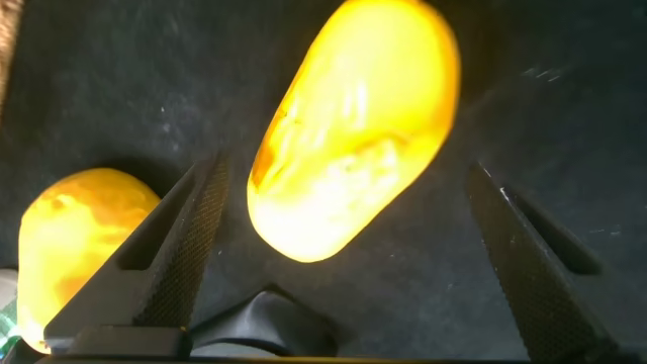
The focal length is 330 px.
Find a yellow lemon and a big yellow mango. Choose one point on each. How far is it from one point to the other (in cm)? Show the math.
Yellow lemon: pixel (82, 217), depth ≈ 15.1 cm
Big yellow mango: pixel (358, 130), depth ≈ 10.2 cm
Difference across the image ≈ 12.7 cm
Depth difference = 15.1 − 10.2 = 4.9 cm
Straight-line distance = √(difference across the image² + depth difference²) = √(12.7² + 4.9²) = 13.6 cm
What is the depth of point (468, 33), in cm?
12.5
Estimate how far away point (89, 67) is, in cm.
15.3
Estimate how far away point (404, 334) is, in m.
0.229
